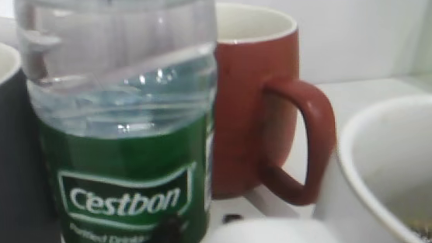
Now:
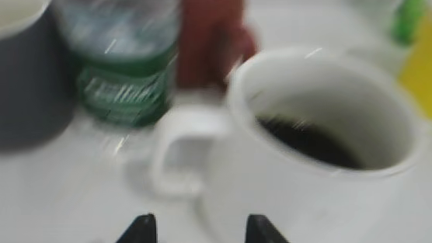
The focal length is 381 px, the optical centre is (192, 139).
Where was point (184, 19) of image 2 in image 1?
[221, 82]
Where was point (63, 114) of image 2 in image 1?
[40, 238]
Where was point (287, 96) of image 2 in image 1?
[424, 179]
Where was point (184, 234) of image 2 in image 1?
out of view
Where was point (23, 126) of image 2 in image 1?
out of view
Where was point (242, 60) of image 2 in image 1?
[316, 131]
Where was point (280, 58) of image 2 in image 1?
[411, 110]
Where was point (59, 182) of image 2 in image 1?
out of view
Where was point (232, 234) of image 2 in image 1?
out of view
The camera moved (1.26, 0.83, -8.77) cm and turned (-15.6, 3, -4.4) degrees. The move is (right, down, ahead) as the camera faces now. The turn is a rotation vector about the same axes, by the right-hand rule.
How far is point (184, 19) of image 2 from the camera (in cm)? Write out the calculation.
Match in image 1: (221, 82)
Lens distortion: small
With the camera's turn undone = (221, 82) rotated by (15.6, -3, 4.4) degrees = (211, -29)
Disparity in y = -29 - 19 = -48 px
Pixels from centre = -29 - 139 = -168 px
Depth = (focal length · move down - pixels from centre · move ahead) / disparity = (381 · 0.83 - (-168) · (-8.77)) / (-48) = (316.23 - 1473.36) / (-48) = -1157.13 / (-48) = 24.1 cm
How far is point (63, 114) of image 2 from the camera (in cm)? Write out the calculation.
Match in image 1: (40, 238)
Lens distortion: small
With the camera's turn undone = (40, 238) rotated by (15.6, -3, 4.4) degrees = (18, 121)
Disparity in x = 18 - 63 = -45 px
Pixels from centre = 18 - 192 = -174 px
Depth = (focal length · move right - pixels from centre · move ahead) / disparity = (381 · 1.26 - (-174) · (-8.77)) / (-45) = (480.06 - 1525.98) / (-45) = -1045.92 / (-45) = 23.2 cm
